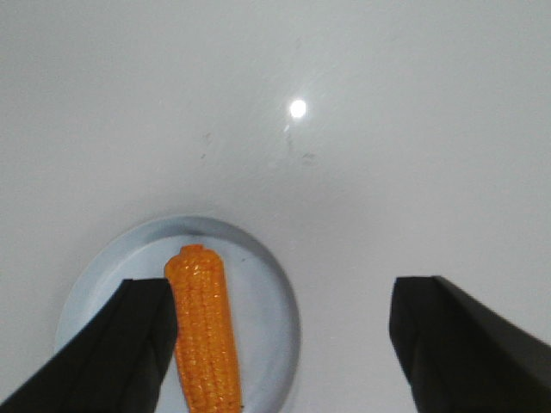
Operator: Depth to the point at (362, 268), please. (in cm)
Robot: about 34 cm
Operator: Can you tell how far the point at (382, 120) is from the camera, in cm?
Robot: about 37 cm
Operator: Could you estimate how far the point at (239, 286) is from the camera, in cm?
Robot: about 33 cm
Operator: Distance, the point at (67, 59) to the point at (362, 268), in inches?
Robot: about 13 in
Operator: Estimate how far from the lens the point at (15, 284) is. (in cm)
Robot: about 34 cm
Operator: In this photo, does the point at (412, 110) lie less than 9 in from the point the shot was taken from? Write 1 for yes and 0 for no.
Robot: 0
